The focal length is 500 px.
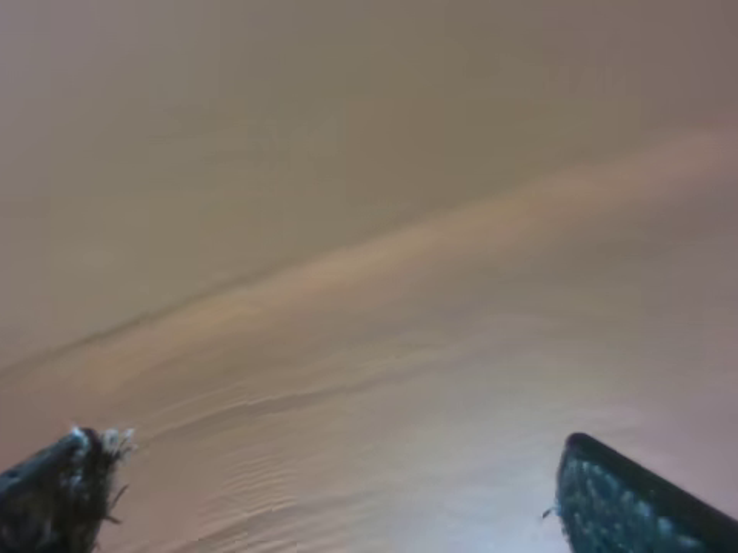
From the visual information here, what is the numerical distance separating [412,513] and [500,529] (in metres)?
0.060

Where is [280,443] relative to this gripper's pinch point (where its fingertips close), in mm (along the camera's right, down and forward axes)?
(-70, 107, 326)

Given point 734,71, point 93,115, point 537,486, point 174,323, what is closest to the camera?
point 537,486

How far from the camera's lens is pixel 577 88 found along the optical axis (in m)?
0.440

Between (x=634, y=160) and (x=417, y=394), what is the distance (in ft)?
0.952

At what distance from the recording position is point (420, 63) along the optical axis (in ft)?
1.319

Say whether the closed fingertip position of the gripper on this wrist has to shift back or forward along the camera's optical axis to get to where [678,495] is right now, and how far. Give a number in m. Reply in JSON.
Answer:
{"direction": "back", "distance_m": 0.023}

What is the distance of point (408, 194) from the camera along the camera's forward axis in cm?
50.2

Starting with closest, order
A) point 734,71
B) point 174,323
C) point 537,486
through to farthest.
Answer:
point 537,486
point 734,71
point 174,323

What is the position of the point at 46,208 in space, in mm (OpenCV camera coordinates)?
(-302, -64, 448)

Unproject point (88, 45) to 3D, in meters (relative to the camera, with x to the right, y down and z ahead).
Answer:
(-0.206, -0.170, 0.351)

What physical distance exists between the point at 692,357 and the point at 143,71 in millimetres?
447

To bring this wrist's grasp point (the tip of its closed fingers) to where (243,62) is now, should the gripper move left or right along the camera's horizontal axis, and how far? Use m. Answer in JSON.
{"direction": "left", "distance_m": 0.092}

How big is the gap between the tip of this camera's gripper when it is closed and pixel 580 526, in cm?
4.4

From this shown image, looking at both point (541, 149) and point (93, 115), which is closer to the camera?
point (93, 115)

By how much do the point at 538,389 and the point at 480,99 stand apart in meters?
0.246

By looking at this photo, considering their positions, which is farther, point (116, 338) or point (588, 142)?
point (116, 338)

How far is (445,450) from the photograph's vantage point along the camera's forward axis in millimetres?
369

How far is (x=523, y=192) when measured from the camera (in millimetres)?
487

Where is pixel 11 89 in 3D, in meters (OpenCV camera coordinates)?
(-0.275, -0.144, 0.365)

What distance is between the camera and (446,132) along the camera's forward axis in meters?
0.454

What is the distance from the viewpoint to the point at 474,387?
390 millimetres

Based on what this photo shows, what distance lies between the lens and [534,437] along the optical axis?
354 mm

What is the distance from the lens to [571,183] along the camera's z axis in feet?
1.553

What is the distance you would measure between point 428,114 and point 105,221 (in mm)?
322

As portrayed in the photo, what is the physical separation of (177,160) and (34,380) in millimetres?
372

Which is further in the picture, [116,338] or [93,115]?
[116,338]
